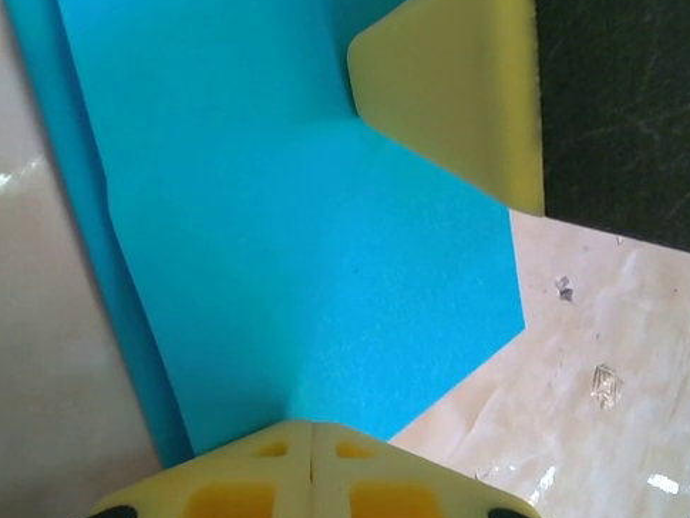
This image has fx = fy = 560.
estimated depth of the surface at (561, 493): 16.6 cm
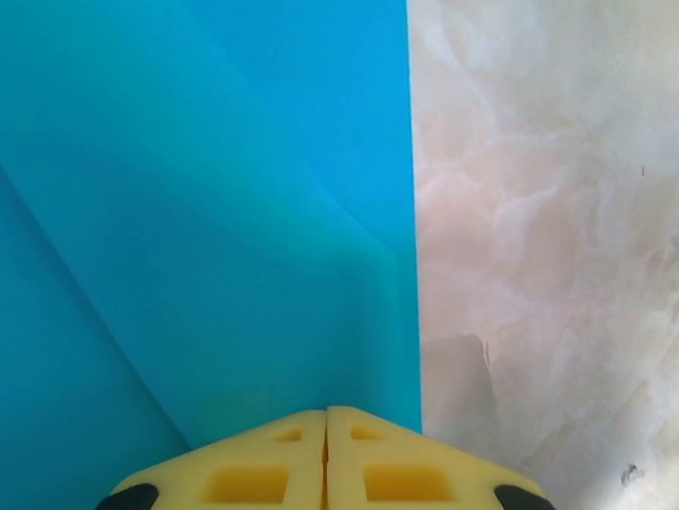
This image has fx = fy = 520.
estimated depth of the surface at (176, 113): 6.7 cm
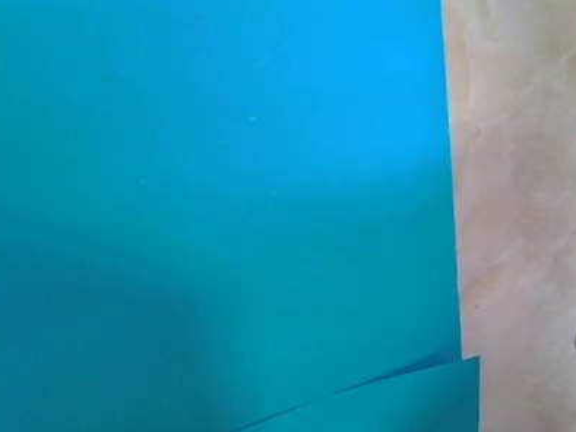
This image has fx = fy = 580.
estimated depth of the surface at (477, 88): 12.8 cm
